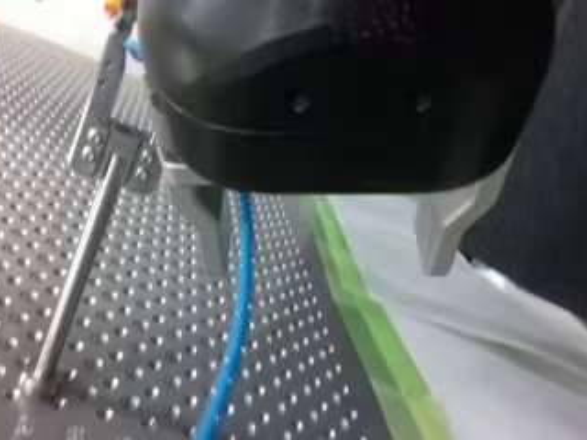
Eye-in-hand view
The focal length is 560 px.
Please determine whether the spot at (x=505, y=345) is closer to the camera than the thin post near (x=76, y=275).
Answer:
nope
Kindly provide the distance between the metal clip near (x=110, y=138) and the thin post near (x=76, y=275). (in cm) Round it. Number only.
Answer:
6
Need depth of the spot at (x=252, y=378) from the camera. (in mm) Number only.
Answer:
314
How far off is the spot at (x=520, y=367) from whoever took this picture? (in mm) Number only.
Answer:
511
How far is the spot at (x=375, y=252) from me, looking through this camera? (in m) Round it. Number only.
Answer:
0.61
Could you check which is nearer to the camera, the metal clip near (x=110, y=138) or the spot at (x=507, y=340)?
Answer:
metal clip near (x=110, y=138)
